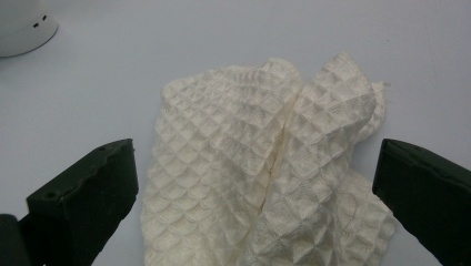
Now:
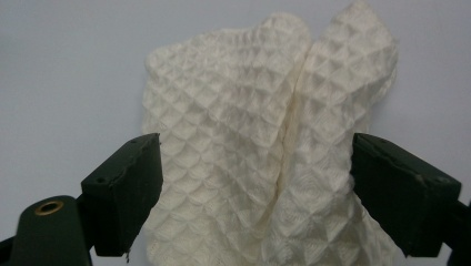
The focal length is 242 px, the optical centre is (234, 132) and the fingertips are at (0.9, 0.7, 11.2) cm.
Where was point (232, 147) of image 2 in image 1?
[227, 173]
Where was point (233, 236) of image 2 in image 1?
[220, 252]
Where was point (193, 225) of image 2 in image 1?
[187, 240]
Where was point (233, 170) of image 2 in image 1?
[226, 193]
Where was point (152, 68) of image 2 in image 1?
[166, 98]
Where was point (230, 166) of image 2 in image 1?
[223, 190]
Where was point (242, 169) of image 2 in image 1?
[232, 193]
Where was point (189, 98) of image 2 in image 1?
[194, 127]
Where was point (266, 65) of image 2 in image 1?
[259, 104]
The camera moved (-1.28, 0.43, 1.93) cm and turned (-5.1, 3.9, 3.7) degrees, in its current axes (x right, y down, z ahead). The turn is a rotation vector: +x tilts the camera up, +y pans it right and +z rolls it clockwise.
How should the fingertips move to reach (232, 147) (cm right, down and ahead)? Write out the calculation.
In image 1: (227, 173)
Lens distortion: small
Corrected for the turn = (227, 173) rotated by (5.1, -3.9, -3.7) degrees = (213, 152)
Disparity in x = 213 - 232 = -19 px
Pixels from centre = 213 - 234 = -21 px
Depth = (focal length * move right - pixels from centre * move ahead) / disparity = (242 * (-1.28) - (-21) * 1.93) / (-19) = (-309.76 - (-40.53)) / (-19) = -269.23 / (-19) = 14.2 cm
Right of the camera = (x - centre x) * depth / focal length = (232 - 234) * 14.2 / 242 = -0.1 cm
Down from the camera = (y - centre y) * depth / focal length = (147 - 132) * 14.2 / 242 = 0.9 cm
Offset = (right, down, depth) - fingertips = (-0.1, 0.9, 14.2) - (0.9, 0.7, 11.2) = (-1.0, 0.2, 3.0) cm
If I closed now, would that point be between the fingertips? no
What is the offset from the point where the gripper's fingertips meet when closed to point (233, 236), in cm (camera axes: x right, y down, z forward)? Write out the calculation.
In image 1: (220, 252)
Lens distortion: small
Corrected for the turn = (220, 252) rotated by (5.1, -3.9, -3.7) degrees = (211, 228)
Disparity in x = 211 - 233 = -22 px
Pixels from centre = 211 - 234 = -23 px
Depth = (focal length * move right - pixels from centre * move ahead) / disparity = (242 * (-1.28) - (-23) * 1.93) / (-22) = (-309.76 - (-44.39)) / (-22) = -265.37 / (-22) = 12.1 cm
Right of the camera = (x - centre x) * depth / focal length = (233 - 234) * 12.1 / 242 = 0.0 cm
Down from the camera = (y - centre y) * depth / focal length = (236 - 132) * 12.1 / 242 = 5.2 cm
Offset = (right, down, depth) - fingertips = (0.0, 5.2, 12.1) - (0.9, 0.7, 11.2) = (-0.9, 4.5, 0.9) cm
If I closed now, would that point be between the fingertips? no
